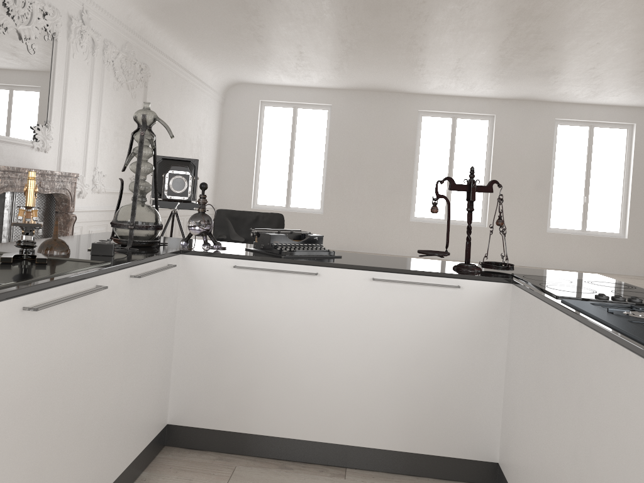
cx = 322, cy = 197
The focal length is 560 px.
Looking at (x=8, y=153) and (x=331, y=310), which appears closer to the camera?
(x=331, y=310)

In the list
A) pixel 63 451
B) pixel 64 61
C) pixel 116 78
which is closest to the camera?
pixel 63 451

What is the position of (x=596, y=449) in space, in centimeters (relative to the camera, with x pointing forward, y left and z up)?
(142, -70, -65)

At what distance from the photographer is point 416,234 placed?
514 inches

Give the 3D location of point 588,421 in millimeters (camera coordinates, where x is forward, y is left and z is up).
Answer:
(1482, -712, -597)

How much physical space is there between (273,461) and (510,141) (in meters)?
11.7

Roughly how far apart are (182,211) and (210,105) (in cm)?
272

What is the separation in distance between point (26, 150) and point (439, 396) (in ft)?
17.7

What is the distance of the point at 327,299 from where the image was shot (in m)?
2.44

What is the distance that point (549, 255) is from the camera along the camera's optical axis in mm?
12783

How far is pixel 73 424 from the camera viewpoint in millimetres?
1662

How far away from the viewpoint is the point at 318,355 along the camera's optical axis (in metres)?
2.44

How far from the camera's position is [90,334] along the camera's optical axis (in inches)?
67.9

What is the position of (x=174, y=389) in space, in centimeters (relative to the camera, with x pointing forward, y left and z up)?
(249, 66, -86)

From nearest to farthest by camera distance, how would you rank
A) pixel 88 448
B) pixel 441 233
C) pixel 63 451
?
pixel 63 451 → pixel 88 448 → pixel 441 233

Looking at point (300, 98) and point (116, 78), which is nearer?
point (116, 78)

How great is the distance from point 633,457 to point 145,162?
82.3 inches

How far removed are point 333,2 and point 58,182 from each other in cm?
415

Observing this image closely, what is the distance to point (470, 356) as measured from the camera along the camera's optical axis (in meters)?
2.38

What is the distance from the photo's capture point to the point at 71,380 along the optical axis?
1628 mm

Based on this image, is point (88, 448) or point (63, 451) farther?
point (88, 448)

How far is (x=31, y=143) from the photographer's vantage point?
608 centimetres

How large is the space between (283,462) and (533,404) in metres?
1.12
